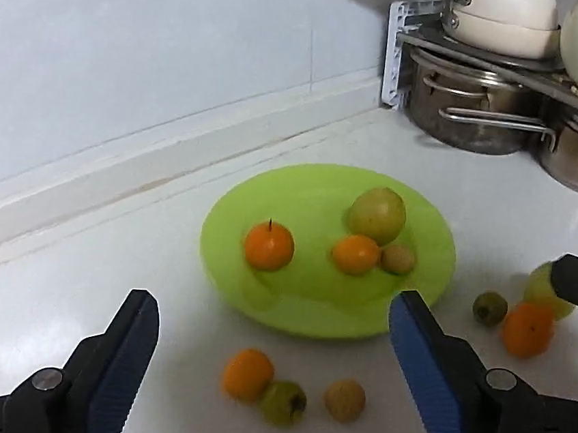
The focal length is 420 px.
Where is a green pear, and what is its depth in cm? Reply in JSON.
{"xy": [378, 215], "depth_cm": 34.3}
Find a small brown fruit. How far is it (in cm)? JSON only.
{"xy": [396, 258], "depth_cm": 32.1}
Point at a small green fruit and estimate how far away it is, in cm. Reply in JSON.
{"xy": [284, 403], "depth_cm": 22.3}
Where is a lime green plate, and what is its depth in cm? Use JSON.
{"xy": [279, 306], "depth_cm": 29.8}
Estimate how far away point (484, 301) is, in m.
0.280
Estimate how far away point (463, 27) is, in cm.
46.1
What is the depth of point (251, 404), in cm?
24.6
